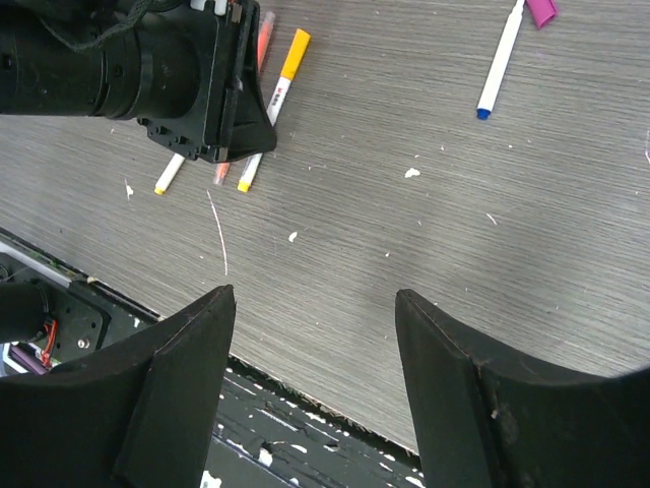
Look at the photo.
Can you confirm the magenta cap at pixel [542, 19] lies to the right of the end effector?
Yes.
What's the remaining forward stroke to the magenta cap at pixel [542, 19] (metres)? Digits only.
0.198
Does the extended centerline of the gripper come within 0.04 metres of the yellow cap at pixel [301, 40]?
Yes.
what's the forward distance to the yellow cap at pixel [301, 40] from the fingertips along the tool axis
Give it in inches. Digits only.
10.0
